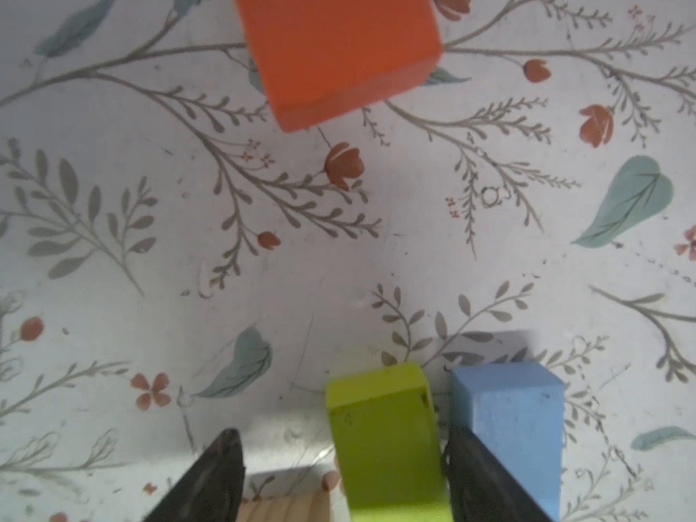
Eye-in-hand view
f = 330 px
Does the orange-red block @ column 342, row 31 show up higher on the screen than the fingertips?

Yes.

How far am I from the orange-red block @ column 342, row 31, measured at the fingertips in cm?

Estimated at 9.4cm.

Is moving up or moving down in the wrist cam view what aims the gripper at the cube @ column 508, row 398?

Up, in its own frame.

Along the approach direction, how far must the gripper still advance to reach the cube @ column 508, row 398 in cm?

Looks like 0.6cm.

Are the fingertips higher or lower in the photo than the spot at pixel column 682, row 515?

In the photo, the fingertips appear higher than the spot at pixel column 682, row 515.

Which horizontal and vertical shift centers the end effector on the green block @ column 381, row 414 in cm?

Translate 1.0cm to the right and 0.9cm up.

